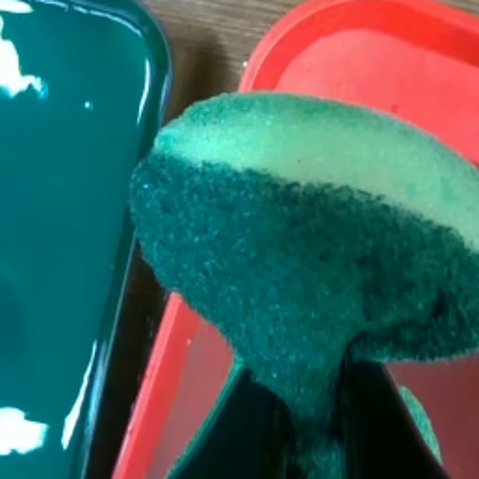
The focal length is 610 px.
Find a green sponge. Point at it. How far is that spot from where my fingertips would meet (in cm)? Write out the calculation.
Where the fingertips would meet: pixel (312, 367), depth ≈ 9.5 cm
Green sponge: pixel (329, 233), depth ≈ 7.3 cm
Forward = object depth − fingertip depth = 7.3 − 9.5 = -2.2 cm
Right of the fingertips ≈ 0.2 cm
Down from the fingertips ≈ -2.4 cm
Straight-line distance = √(forward² + right² + down²) = √((-2.2)² + 0.2² + (-2.4)²) = 3.3 cm
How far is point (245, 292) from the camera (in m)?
0.076
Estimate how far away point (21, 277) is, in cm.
21.8
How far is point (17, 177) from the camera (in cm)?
21.2
